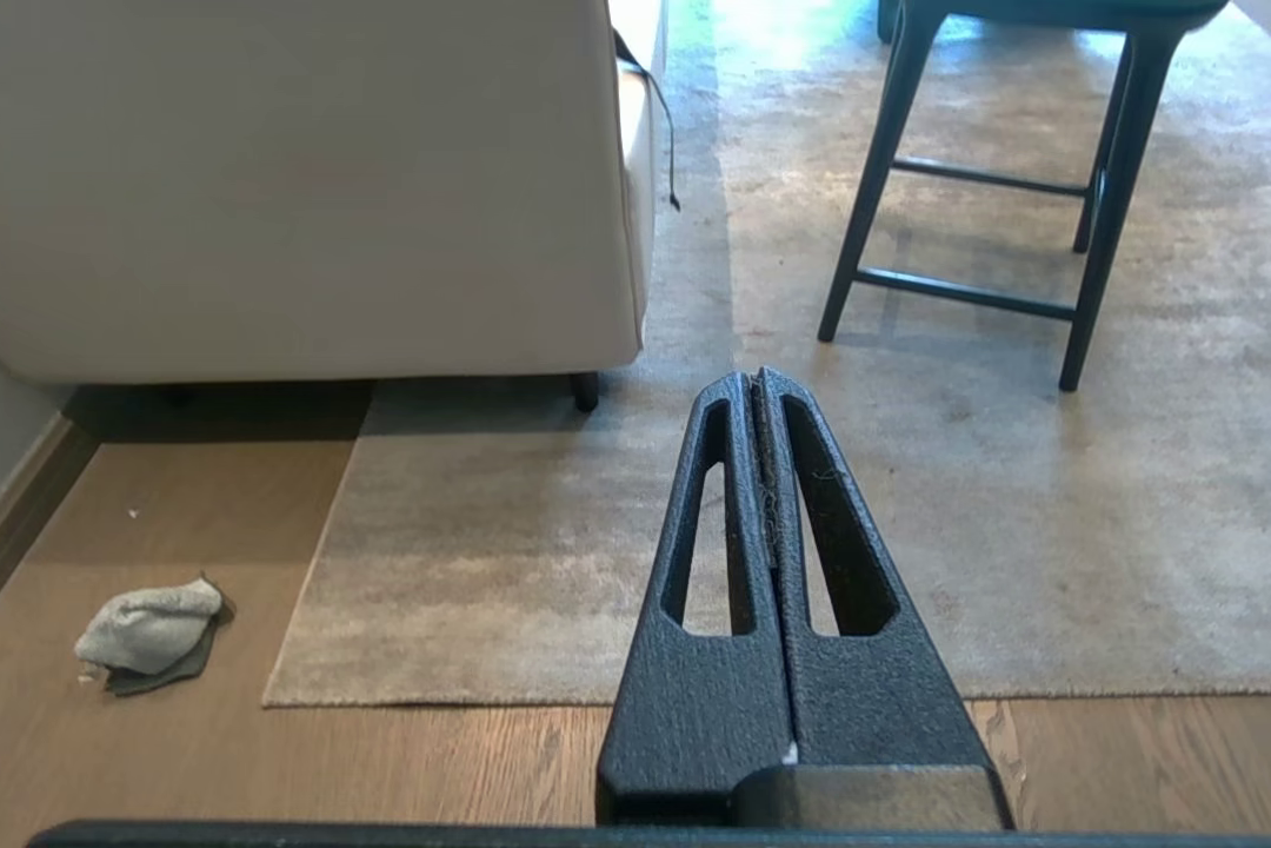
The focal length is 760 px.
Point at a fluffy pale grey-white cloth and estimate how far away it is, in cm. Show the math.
Pixel: (147, 625)
Edges: (142, 589), (157, 671)
Apparent span = √((157 − 142)² + (671 − 589)²) = 83 px
True span ≈ 9.8 cm
Depth = focal length × true span ÷ apparent span = 760 × 9.8 ÷ 83 = 89.7 cm
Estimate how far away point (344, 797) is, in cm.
80.2
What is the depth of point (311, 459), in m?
1.094
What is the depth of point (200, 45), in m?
0.674
